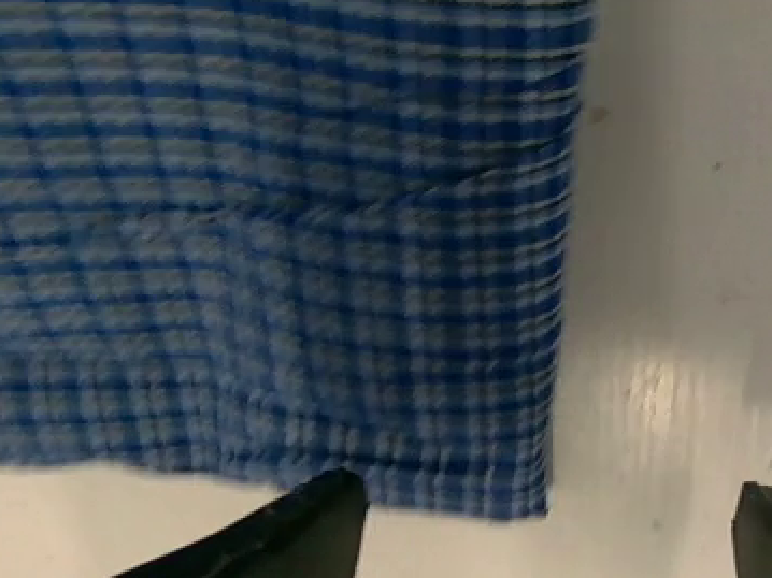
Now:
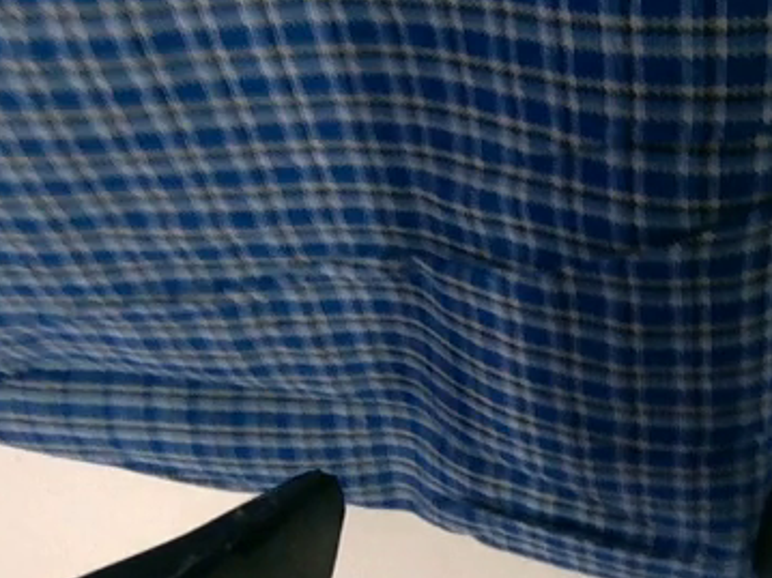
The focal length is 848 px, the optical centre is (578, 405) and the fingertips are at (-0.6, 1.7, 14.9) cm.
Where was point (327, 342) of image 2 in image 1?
[121, 300]
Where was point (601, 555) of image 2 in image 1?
[401, 481]
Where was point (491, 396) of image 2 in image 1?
[293, 339]
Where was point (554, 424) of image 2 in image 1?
[355, 358]
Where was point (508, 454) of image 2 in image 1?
[311, 394]
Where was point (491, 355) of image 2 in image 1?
[294, 299]
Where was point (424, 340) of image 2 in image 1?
[226, 291]
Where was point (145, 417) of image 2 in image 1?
out of view
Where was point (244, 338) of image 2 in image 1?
[30, 302]
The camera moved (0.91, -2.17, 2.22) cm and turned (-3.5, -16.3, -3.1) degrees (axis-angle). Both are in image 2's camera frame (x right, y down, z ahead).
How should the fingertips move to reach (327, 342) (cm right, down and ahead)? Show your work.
In image 1: (121, 300)
Lens distortion: small
Corrected for the turn = (121, 300) rotated by (3.5, 16.3, 3.1) degrees = (401, 244)
Shift in y = 244 - 342 = -98 px
Pixels from centre = 244 - 405 = -161 px
Depth = (focal length * move down - pixels from centre * move ahead) / shift = (848 * (-2.17) - (-161) * 2.22) / (-98) = (-1840.16 - (-357.42)) / (-98) = -1482.74 / (-98) = 15.1 cm
Right of the camera = (x - centre x) * depth / focal length = (327 - 578) * 15.1 / 848 = -4.5 cm
Down from the camera = (y - centre y) * depth / focal length = (342 - 405) * 15.1 / 848 = -1.1 cm
From the fingertips = (right, down, depth) - fingertips = (-4.5, -1.1, 15.1) - (-0.6, 1.7, 14.9) = (-3.9, -2.8, 0.2) cm
Between the fingers? no
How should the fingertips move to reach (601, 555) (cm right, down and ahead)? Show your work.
In image 1: (401, 481)
Lens distortion: small
Corrected for the turn = (401, 481) rotated by (3.5, 16.3, 3.1) degrees = (643, 425)
Shift in y = 425 - 555 = -130 px
Pixels from centre = 425 - 405 = 20 px
Depth = (focal length * move down - pixels from centre * move ahead) / shift = (848 * (-2.17) - 20 * 2.22) / (-130) = (-1840.16 - 44.4) / (-130) = -1884.56 / (-130) = 14.5 cm
Right of the camera = (x - centre x) * depth / focal length = (601 - 578) * 14.5 / 848 = 0.4 cm
Down from the camera = (y - centre y) * depth / focal length = (555 - 405) * 14.5 / 848 = 2.6 cm
From the fingertips = (right, down, depth) - fingertips = (0.4, 2.6, 14.5) - (-0.6, 1.7, 14.9) = (1.0, 0.9, -0.4) cm
Between the fingers? yes
